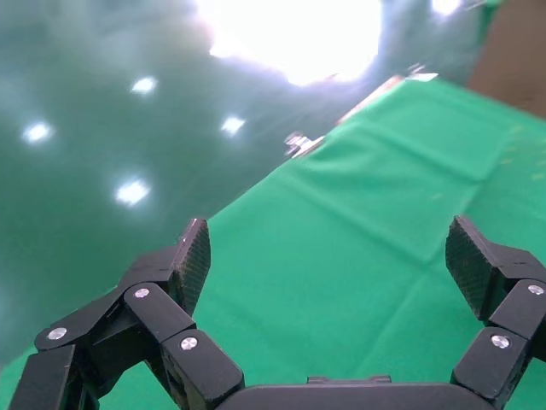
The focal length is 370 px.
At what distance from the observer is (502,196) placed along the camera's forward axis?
27.04 inches

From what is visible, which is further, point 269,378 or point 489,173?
point 489,173

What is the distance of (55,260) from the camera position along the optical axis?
56.2cm

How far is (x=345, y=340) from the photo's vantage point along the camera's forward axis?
0.496m

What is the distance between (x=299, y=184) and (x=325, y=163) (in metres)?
0.080

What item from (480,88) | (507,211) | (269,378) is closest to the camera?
(269,378)

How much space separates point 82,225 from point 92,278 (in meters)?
0.100

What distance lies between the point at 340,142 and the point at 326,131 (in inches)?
2.09

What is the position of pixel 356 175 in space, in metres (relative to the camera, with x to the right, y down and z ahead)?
(0.162, -0.057, 0.711)

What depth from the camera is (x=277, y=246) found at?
1.941 feet

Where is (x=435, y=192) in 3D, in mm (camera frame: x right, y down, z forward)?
(313, -24, 690)

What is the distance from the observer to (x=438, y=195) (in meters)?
0.685

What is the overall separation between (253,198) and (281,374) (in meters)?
0.299

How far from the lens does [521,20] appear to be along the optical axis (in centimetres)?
128.1

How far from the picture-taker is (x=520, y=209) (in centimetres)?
66.5

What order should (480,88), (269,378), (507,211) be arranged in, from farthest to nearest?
(480,88)
(507,211)
(269,378)

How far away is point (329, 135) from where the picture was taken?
0.787 m

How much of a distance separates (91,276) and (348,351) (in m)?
0.375

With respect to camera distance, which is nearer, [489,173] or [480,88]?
[489,173]

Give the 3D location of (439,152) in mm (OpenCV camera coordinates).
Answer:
(358, -113, 768)

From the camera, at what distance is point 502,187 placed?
0.706 metres

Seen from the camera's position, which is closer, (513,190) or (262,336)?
(262,336)

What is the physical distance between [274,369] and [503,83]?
1.528 metres
